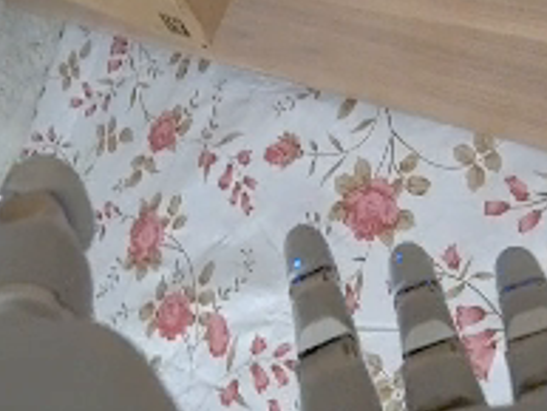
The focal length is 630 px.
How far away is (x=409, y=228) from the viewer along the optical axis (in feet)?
1.822

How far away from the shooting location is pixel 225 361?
625mm

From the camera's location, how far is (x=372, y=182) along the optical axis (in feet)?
1.935

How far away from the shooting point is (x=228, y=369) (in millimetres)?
620

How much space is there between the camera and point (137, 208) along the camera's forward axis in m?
0.762

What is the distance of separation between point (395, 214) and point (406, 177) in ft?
0.109

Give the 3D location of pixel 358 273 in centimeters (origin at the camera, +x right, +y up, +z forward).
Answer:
(7.9, -5.8, 56.9)

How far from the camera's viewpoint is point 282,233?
633mm

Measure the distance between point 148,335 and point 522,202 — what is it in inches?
16.19

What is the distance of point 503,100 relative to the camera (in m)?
0.459

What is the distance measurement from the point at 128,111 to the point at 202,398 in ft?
1.185

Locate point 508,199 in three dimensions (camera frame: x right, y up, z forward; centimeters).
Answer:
(19.6, 0.3, 51.3)

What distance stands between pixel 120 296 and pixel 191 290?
0.106 meters

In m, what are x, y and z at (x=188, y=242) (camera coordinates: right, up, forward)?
(-0.092, -0.039, 0.701)

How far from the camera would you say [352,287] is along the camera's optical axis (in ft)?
1.868

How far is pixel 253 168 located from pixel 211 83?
0.128 metres

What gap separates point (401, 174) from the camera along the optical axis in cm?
57.6
